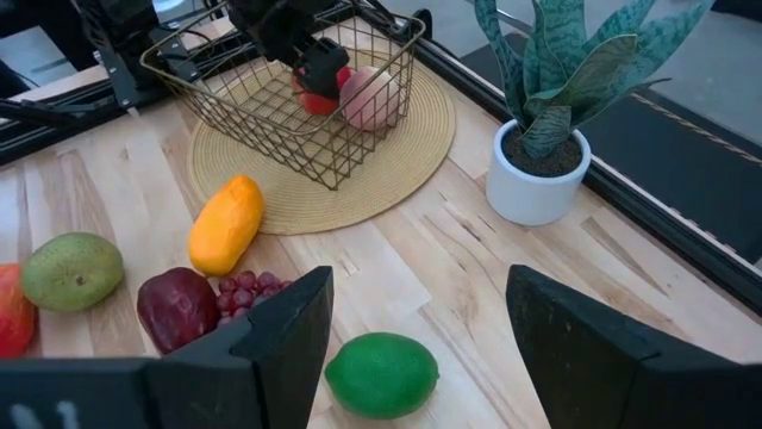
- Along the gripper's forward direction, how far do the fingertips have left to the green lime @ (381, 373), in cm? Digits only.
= 13.4
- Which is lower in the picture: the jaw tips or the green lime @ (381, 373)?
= The green lime @ (381, 373)
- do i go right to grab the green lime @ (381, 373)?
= No
